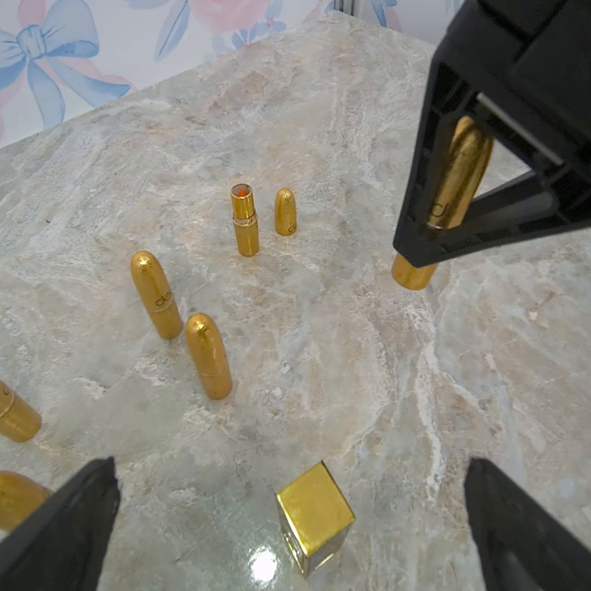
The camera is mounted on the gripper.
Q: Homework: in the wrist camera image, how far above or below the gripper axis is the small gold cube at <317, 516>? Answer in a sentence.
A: To bring the jaws onto the small gold cube at <317, 516> vertically in the wrist view, the gripper should travel 6.2 cm down.
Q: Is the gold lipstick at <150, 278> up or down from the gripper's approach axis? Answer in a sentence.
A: In the gripper's own frame, the vertical direction toward the gold lipstick at <150, 278> is down.
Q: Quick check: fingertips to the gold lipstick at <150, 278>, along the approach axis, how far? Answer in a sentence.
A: Projected onto the approach axis, the distance from the fingertips to the gold lipstick at <150, 278> comes to 14.5 cm.
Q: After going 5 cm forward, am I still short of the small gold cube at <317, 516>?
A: No.
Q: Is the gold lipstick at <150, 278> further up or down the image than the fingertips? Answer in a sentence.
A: The gold lipstick at <150, 278> is further up in the image.
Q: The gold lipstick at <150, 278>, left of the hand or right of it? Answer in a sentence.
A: In this image, the gold lipstick at <150, 278> sits on the gripper's left.
